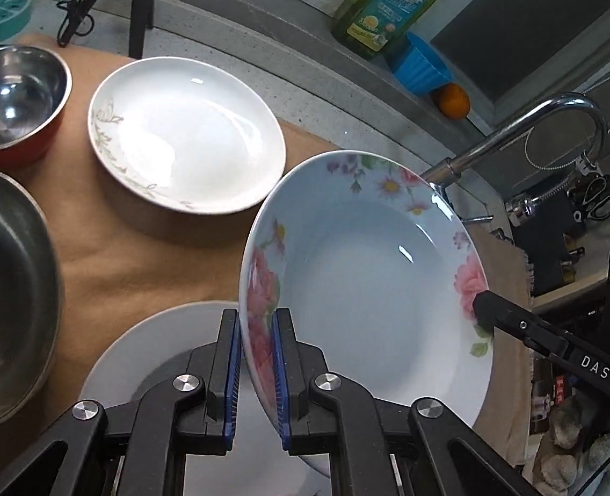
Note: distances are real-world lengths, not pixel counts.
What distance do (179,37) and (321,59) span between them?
20.8 cm

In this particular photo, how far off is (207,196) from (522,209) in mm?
502

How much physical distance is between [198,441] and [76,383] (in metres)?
0.161

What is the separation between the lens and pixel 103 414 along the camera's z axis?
2.38 inches

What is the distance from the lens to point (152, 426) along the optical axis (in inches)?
2.31

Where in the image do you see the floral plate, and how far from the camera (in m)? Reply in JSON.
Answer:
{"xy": [362, 284], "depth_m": 0.182}

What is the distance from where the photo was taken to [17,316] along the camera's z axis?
0.424ft

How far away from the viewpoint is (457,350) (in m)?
0.195

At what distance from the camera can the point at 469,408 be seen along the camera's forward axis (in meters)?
0.169

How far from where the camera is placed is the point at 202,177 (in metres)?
0.264

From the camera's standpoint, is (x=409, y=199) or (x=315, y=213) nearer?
(x=315, y=213)

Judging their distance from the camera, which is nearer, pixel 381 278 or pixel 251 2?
pixel 381 278

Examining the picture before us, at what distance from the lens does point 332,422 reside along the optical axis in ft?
0.234

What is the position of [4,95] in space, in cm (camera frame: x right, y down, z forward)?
(-23.3, -12.1, 15.7)

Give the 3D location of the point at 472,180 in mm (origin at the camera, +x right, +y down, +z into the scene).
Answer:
(369, -140, 645)

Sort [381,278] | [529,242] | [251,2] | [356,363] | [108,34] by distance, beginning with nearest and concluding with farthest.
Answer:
[356,363], [381,278], [108,34], [251,2], [529,242]

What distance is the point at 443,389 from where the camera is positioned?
18.1 centimetres

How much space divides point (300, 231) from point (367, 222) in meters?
0.052
